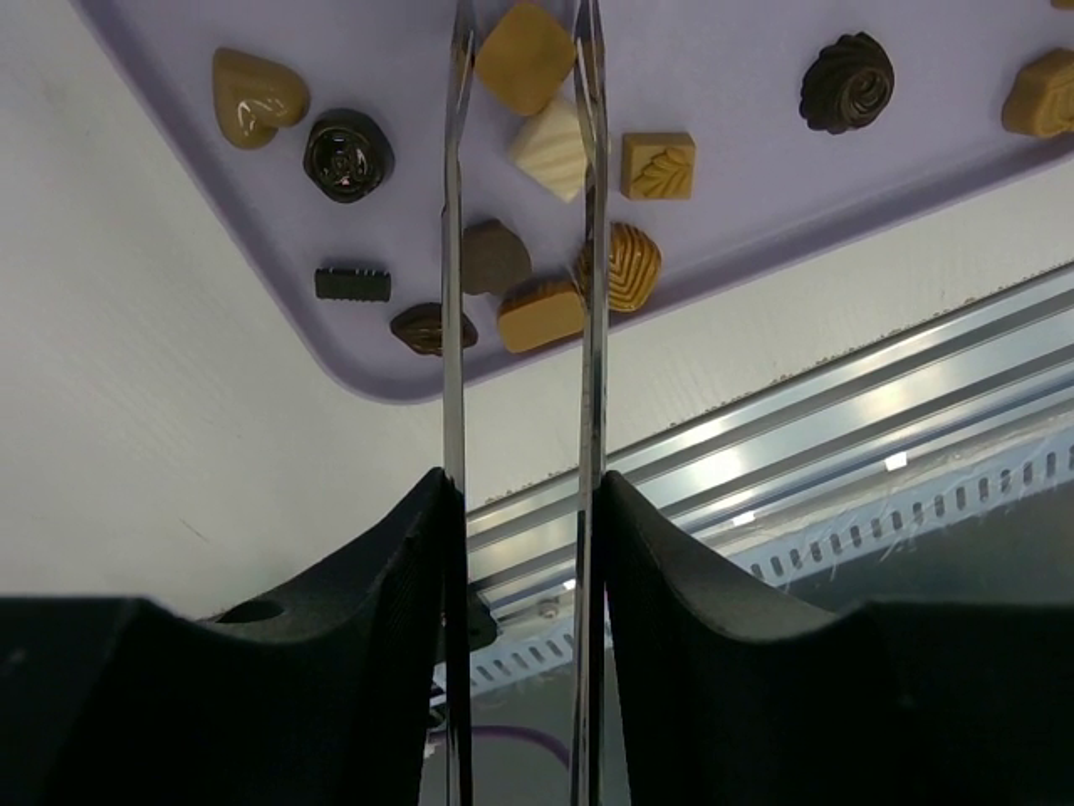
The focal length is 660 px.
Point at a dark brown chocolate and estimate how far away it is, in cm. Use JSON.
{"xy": [848, 84], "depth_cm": 20.5}
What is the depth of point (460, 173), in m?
0.22
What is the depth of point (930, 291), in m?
0.27
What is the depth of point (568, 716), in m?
0.41
